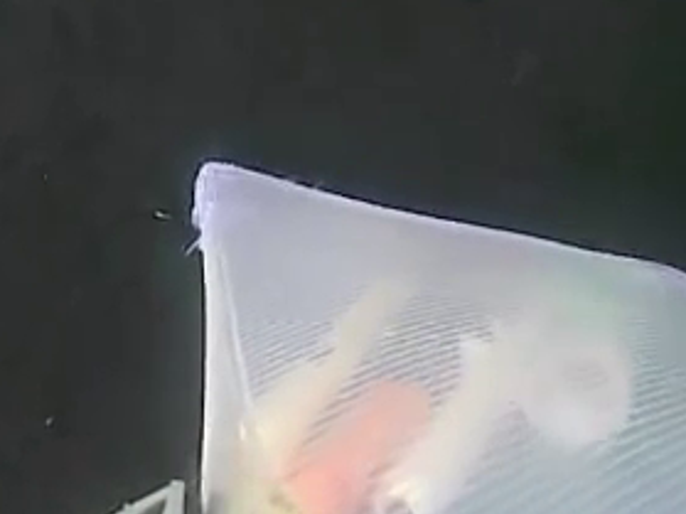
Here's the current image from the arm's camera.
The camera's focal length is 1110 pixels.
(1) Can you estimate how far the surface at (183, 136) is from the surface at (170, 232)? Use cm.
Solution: 3 cm.
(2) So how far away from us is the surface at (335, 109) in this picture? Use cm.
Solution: 34 cm.
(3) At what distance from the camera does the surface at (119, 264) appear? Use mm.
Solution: 315 mm.
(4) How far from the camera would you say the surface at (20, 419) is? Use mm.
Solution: 299 mm.
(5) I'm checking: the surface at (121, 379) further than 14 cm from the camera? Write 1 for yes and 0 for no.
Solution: 1
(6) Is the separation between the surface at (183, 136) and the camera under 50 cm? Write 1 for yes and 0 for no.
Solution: 1
